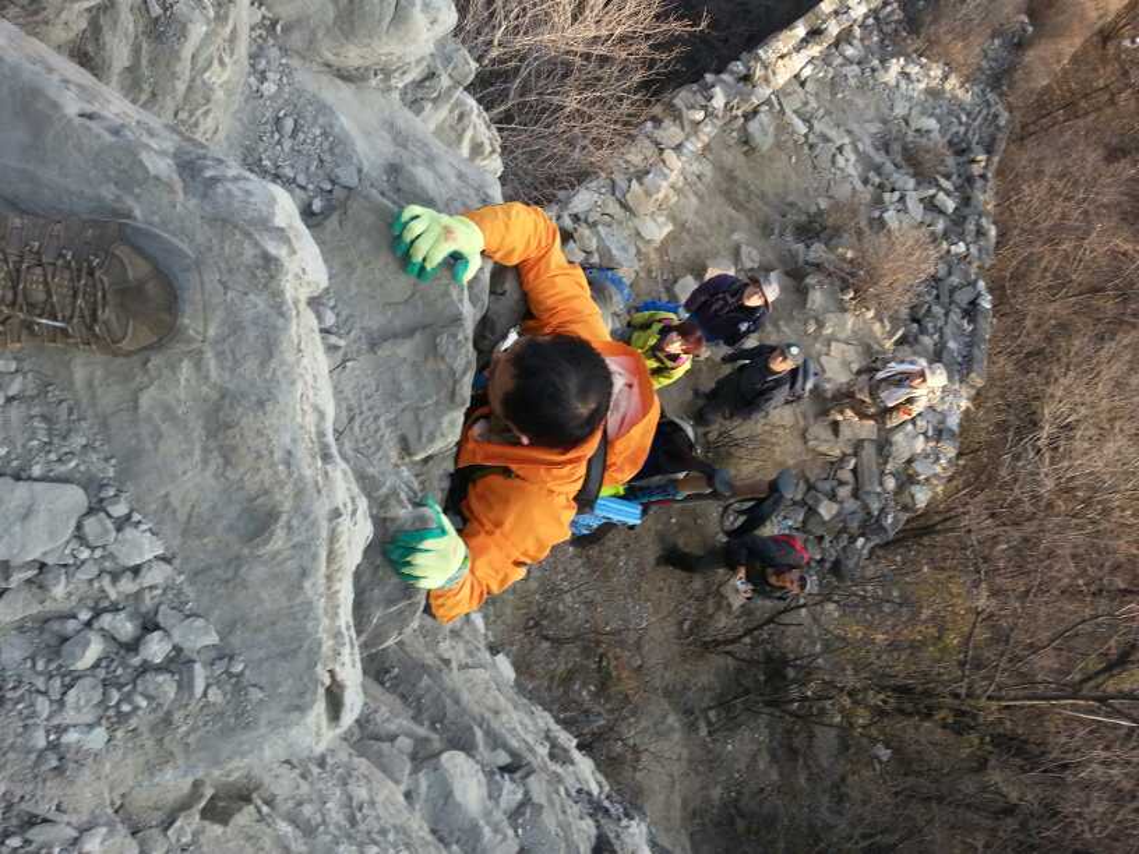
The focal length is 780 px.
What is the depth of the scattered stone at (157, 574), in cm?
221.7
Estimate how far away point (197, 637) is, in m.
2.23
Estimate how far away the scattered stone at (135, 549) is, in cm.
218.9
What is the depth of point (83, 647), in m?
2.07
